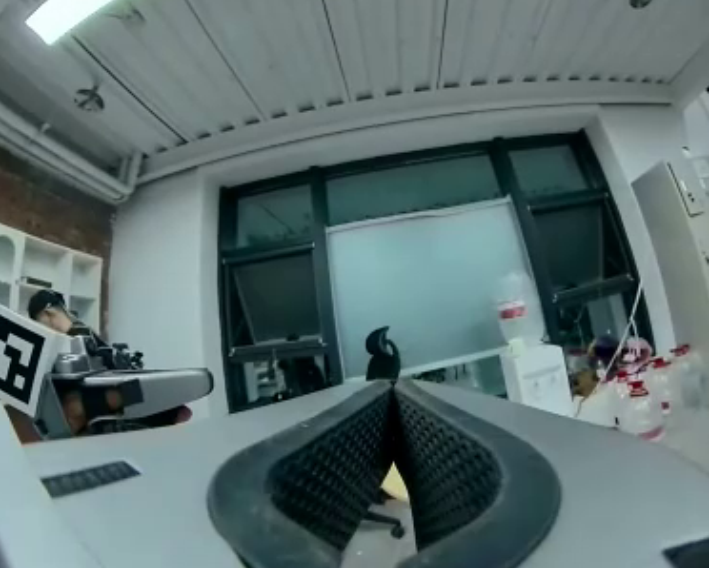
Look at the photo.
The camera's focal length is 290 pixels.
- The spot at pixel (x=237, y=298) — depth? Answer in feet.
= 8.1
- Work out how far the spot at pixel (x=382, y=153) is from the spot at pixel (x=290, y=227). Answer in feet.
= 3.4
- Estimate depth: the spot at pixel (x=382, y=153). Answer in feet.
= 7.4
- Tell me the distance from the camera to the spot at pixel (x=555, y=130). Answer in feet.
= 6.5
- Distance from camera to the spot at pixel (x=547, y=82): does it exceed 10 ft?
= nope
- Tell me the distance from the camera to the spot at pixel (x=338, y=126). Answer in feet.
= 6.6
